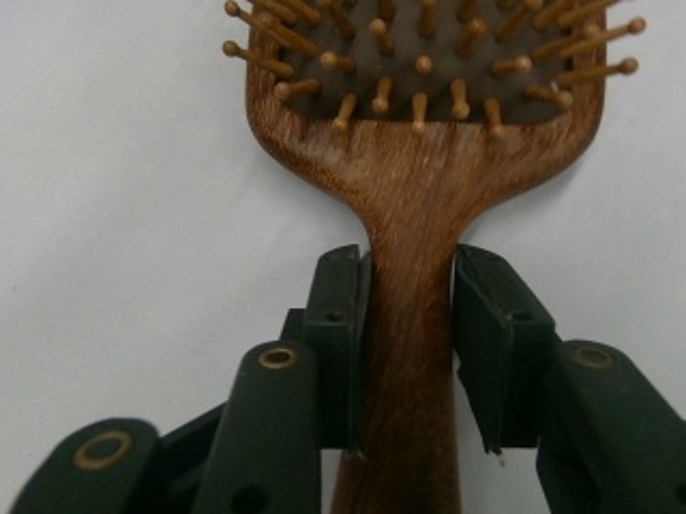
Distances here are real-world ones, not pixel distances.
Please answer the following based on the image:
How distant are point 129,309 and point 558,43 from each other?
0.11m

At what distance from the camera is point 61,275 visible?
121mm

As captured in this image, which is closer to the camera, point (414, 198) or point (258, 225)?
point (414, 198)

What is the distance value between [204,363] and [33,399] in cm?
4.3

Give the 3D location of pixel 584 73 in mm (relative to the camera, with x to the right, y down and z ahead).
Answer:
(45, -34, 85)

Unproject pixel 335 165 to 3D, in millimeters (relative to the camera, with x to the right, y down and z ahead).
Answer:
(-1, -18, 94)

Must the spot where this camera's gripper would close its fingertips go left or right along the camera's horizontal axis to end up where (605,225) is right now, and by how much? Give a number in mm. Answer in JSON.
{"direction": "right", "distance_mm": 50}

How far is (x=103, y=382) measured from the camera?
0.377 ft

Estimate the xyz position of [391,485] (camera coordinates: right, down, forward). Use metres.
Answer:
(0.009, 0.042, 0.085)

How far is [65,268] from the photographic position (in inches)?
4.76

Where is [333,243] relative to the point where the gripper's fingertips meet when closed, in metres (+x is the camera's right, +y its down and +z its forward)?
(-0.016, -0.011, 0.003)

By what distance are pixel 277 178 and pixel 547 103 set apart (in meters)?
0.07

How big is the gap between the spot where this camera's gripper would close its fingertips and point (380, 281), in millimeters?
23

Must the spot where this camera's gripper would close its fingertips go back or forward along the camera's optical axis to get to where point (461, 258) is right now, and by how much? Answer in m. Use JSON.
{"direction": "back", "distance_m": 0.023}

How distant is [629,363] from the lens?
0.06 meters

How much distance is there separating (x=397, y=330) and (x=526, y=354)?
0.03 m

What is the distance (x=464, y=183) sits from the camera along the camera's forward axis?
3.56 inches

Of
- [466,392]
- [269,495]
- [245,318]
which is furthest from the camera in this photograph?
[245,318]

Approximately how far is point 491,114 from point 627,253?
0.169ft

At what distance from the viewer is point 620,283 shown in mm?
107

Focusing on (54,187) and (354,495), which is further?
(54,187)

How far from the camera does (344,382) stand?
7.1 cm

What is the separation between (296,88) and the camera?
9.2cm

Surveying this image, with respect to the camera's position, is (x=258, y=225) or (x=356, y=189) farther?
(x=258, y=225)

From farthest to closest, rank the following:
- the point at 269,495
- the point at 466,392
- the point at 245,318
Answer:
1. the point at 245,318
2. the point at 466,392
3. the point at 269,495

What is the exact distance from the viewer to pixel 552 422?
6.7 cm

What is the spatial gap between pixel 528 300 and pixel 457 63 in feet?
0.16
